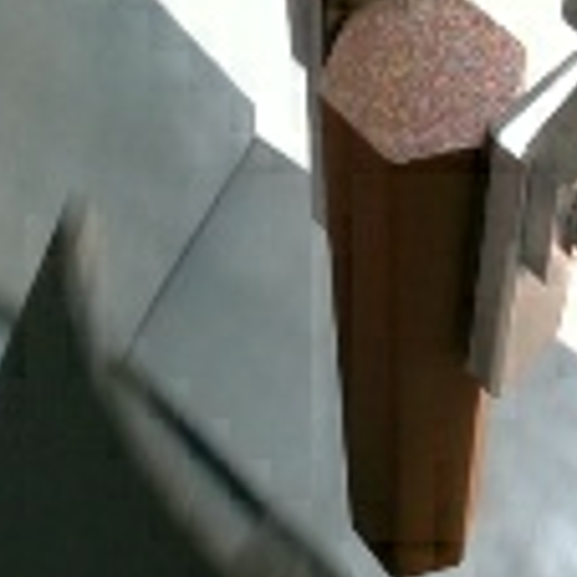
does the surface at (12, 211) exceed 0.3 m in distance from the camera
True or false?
true
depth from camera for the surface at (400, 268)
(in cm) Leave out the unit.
12.1
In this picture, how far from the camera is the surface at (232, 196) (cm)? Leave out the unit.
56.3
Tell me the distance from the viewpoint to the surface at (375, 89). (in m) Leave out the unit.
0.122
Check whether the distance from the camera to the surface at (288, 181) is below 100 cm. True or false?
true
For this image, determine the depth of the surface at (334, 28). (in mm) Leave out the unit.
132
